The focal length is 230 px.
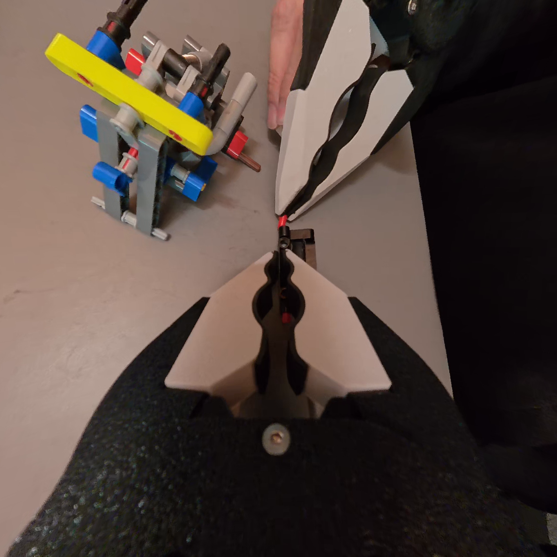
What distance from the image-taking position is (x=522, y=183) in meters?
0.16

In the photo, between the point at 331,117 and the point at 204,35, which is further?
the point at 204,35

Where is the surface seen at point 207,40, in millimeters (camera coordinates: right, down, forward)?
(-52, -175, 172)

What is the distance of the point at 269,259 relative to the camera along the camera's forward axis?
0.406ft

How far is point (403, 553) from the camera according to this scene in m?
0.04

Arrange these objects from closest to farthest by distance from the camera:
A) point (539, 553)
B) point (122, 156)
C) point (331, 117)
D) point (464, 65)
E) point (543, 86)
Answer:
point (539, 553) < point (122, 156) < point (331, 117) < point (543, 86) < point (464, 65)

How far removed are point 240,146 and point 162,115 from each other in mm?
76

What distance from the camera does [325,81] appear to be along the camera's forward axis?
0.374 ft

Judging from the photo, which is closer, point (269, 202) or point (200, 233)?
point (200, 233)

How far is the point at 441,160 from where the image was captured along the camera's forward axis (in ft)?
0.69

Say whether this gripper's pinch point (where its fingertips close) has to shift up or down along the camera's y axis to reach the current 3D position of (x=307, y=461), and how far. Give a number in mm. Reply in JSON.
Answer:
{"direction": "down", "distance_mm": 51}

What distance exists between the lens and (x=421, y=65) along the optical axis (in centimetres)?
13.0

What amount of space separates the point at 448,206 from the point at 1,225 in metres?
0.29

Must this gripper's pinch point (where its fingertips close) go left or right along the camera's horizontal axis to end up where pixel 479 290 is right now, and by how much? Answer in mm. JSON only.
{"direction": "right", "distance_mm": 148}

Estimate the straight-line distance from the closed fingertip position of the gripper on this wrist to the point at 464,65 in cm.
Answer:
22.6

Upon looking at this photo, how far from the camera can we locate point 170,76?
9.6 cm

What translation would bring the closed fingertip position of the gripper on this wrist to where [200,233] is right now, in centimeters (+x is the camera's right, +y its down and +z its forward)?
(-4.7, -1.3, -1.2)

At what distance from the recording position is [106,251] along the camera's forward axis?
121 millimetres

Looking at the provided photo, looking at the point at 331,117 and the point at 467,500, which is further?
the point at 331,117

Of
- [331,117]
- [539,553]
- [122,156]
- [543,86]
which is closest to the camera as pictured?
[539,553]

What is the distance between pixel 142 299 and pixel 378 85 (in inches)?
6.71

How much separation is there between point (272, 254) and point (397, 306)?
0.11m

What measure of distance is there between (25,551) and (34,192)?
0.461 ft

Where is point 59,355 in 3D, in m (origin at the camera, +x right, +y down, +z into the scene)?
(-0.099, 0.035, 0.106)

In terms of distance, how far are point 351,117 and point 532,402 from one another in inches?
8.22

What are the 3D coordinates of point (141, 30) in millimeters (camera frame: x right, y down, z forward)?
(-91, -164, 154)

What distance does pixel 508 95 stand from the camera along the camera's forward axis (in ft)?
0.56
